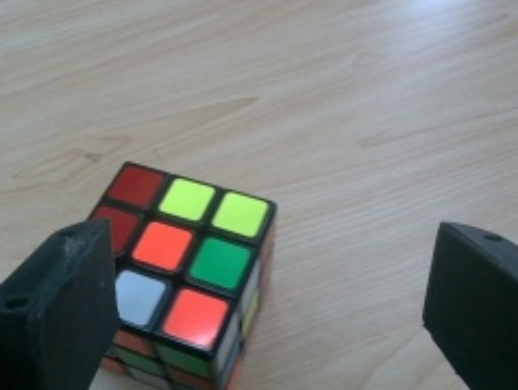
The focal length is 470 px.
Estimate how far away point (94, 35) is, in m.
0.29
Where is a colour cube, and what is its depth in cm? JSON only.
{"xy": [192, 229], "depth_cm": 14.6}
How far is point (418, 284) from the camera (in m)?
0.20
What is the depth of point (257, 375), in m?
0.18
